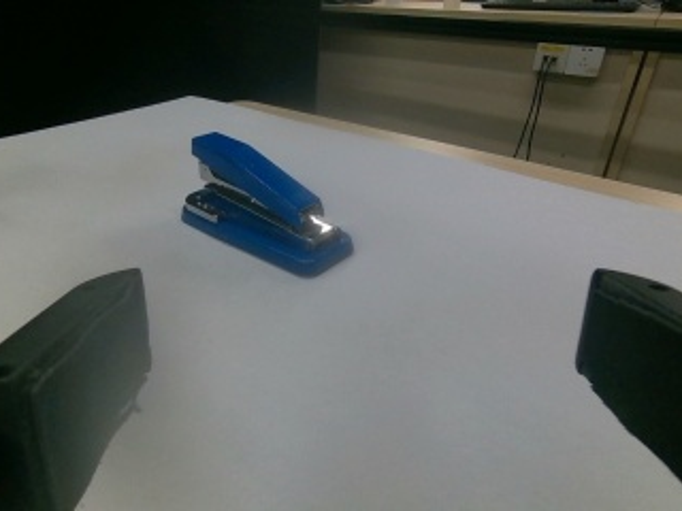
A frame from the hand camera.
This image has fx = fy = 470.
(1) Would a 0.03 meters slot accommodate the stapler at [254, 209] widthwise? Answer yes or no.
Solution: no
